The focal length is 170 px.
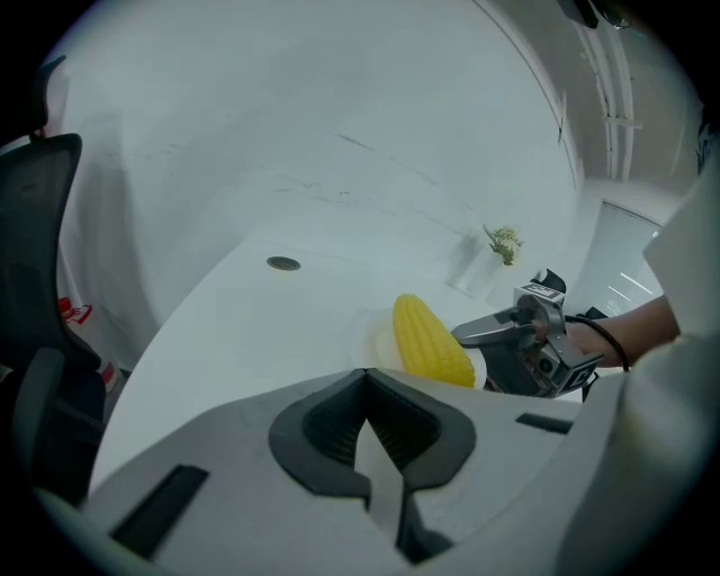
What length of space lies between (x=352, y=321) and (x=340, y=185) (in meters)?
0.361

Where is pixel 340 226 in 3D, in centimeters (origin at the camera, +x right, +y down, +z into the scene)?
(-6.1, -17.2, 46.2)

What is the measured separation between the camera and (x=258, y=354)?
0.468 feet

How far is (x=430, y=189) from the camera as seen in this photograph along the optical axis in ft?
1.594

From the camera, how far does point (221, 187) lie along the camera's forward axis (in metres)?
0.309

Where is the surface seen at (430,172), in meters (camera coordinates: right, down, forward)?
(0.217, -0.366, 0.458)

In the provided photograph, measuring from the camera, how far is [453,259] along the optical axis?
66.5cm

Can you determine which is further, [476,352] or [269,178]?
[269,178]

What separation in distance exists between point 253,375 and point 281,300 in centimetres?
12.5

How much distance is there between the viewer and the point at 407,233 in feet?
1.768

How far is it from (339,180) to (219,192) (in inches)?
12.07

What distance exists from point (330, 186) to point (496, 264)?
27.22 inches

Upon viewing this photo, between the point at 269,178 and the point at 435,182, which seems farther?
the point at 435,182

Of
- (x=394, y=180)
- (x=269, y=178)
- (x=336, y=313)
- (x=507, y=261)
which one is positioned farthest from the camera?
(x=507, y=261)

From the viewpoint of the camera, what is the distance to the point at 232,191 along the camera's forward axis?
32.5 cm

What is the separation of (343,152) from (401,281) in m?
0.392

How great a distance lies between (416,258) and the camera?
1.962 ft

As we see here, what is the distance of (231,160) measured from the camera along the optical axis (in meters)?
0.288

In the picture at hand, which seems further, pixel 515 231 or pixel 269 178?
pixel 515 231

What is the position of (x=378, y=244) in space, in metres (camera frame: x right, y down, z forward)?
(0.053, -0.136, 0.525)

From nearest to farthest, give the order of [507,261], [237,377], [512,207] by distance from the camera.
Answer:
[237,377] < [507,261] < [512,207]

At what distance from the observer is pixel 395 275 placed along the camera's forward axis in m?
0.541

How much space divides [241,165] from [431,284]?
0.687 meters
